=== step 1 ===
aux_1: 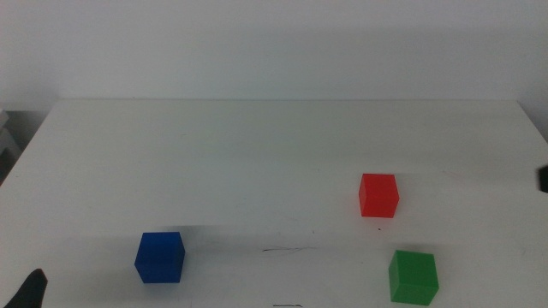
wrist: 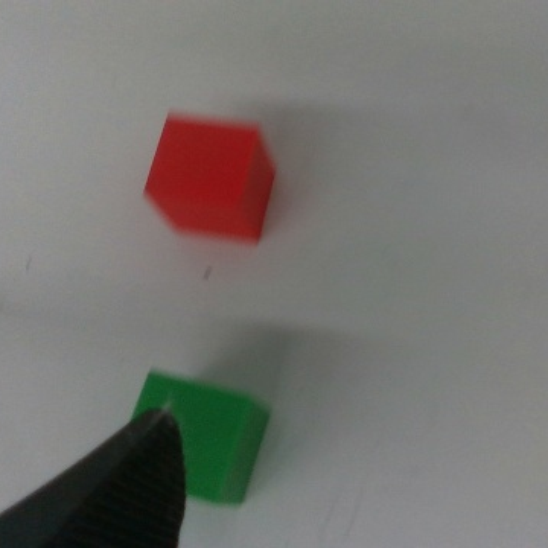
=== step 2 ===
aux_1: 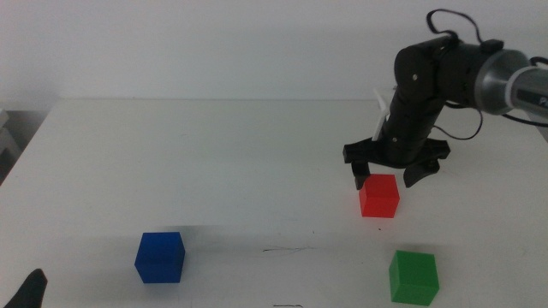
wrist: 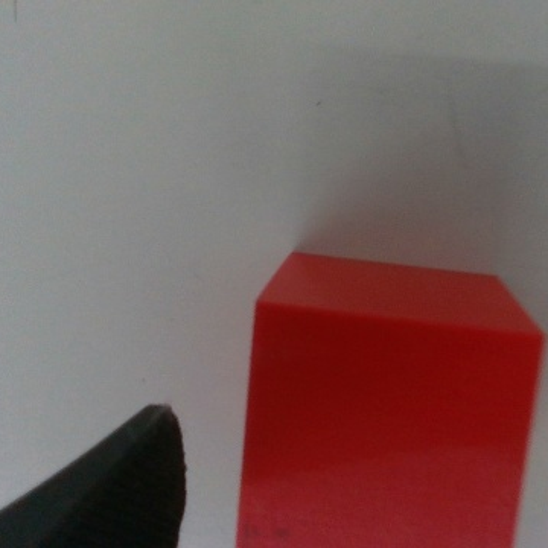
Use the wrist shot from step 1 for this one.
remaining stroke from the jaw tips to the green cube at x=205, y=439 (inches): 6
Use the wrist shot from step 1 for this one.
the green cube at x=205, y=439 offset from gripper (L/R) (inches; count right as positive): -3
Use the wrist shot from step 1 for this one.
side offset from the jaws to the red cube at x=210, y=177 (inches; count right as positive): -3
